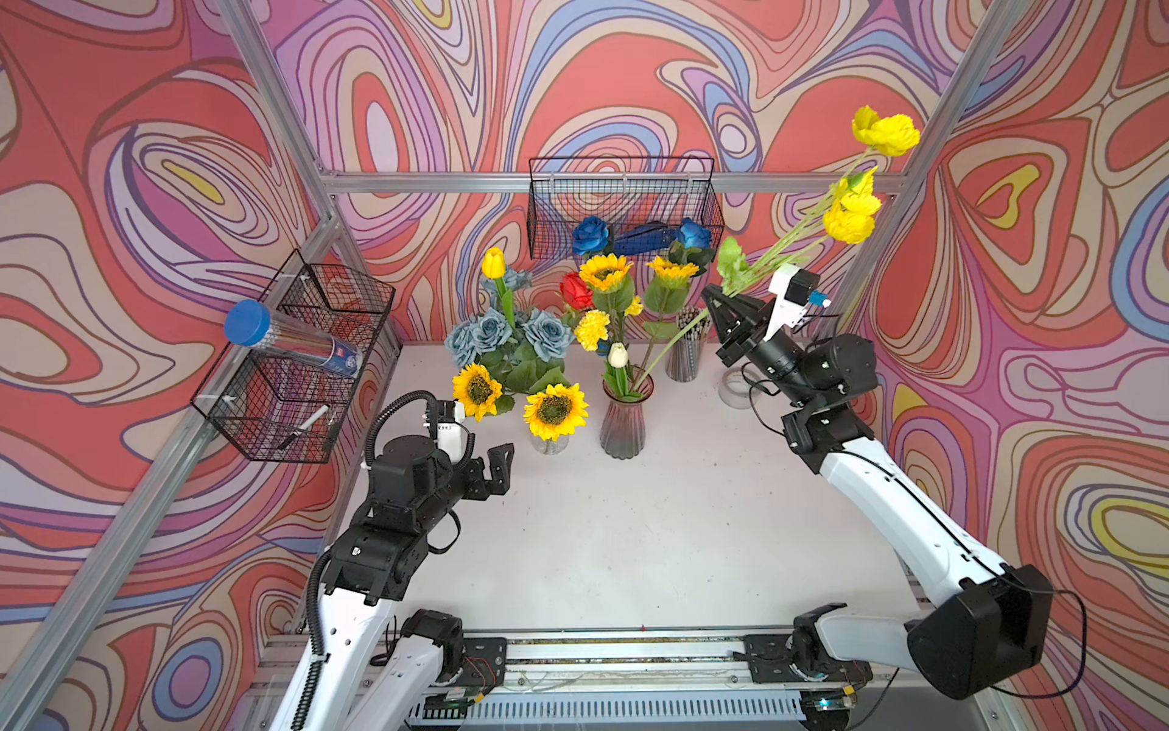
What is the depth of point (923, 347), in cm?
88.6
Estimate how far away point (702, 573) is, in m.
0.847
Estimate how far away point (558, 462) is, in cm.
100.2
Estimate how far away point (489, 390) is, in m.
0.705
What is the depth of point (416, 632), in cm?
64.6
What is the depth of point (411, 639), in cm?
63.5
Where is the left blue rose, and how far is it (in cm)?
(590, 235), 75.5 cm
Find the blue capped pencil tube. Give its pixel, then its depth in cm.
(256, 324), 62.4 cm
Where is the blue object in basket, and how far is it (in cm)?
(653, 236), 91.7 cm
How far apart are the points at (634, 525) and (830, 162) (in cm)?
83.7
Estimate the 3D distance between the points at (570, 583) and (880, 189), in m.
1.005
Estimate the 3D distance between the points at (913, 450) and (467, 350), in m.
0.913
